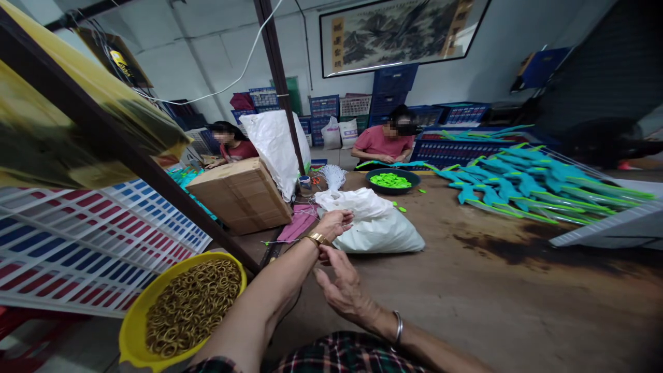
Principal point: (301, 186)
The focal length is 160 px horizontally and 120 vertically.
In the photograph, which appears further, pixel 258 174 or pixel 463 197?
pixel 463 197

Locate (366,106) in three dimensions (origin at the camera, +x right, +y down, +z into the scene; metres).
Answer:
(1.254, -2.043, 3.109)

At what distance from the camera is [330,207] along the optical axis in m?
0.678

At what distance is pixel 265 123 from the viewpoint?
654 mm

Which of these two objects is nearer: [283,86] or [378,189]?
[283,86]

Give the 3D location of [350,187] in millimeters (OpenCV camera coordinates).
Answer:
(322, 16, 1065)

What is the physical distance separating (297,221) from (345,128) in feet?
10.455

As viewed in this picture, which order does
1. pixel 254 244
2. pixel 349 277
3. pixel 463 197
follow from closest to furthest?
pixel 349 277 → pixel 254 244 → pixel 463 197

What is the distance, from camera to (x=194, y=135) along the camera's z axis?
403.3 cm

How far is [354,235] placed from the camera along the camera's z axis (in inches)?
22.29

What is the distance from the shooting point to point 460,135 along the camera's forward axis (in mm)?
1663

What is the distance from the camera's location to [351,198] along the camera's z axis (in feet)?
1.834

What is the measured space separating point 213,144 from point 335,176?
411.8 centimetres

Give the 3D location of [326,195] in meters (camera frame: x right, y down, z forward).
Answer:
(0.130, 0.069, 0.841)

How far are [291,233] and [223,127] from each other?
42.31 inches

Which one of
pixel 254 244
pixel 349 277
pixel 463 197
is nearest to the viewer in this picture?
pixel 349 277

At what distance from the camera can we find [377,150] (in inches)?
55.14

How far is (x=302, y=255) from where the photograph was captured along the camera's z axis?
0.284 metres

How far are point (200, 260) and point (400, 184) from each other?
115.0 cm

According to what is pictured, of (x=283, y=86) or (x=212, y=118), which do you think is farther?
(x=212, y=118)

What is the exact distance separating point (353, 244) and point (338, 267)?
33.5 centimetres

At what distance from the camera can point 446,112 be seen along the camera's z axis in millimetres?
2910

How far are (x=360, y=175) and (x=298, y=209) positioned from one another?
621mm
